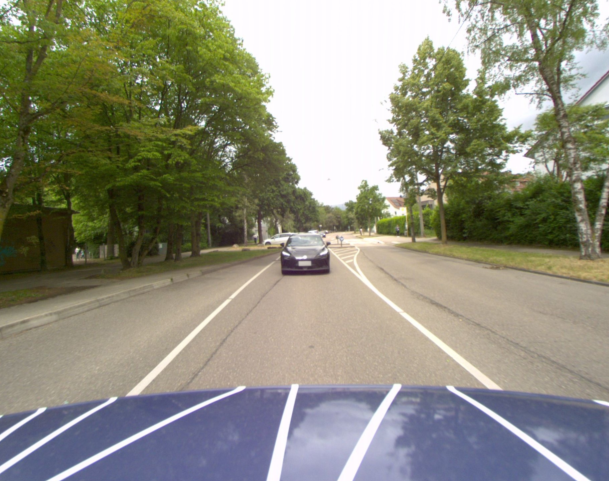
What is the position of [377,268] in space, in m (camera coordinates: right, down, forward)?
(3.01, 1.15, 12.85)

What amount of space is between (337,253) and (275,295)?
13.5m

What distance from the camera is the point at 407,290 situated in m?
8.14

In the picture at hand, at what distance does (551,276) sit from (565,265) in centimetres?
108

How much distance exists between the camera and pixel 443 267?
1257 cm

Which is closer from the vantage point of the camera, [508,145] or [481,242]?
[508,145]

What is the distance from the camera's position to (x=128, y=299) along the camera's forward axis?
7.55 metres

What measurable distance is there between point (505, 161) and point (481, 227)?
5.36m

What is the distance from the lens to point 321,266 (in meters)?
11.6

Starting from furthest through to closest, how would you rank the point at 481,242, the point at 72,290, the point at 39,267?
the point at 481,242
the point at 39,267
the point at 72,290

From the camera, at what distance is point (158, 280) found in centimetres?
1083

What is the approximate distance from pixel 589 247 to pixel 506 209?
371 inches

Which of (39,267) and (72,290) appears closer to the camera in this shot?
(72,290)

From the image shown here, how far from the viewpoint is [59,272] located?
1633cm

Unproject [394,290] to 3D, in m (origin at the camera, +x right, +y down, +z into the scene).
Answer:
(2.38, 1.31, 8.18)

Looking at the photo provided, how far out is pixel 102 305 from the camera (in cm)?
672

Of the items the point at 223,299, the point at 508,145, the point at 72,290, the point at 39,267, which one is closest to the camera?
the point at 223,299

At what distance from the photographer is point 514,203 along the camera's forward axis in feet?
59.1

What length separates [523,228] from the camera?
1692cm

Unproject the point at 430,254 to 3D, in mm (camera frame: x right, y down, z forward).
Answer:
(7407, 777, 18087)

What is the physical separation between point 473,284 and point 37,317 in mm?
10598

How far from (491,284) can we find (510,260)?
4299mm

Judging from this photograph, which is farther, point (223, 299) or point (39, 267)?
point (39, 267)
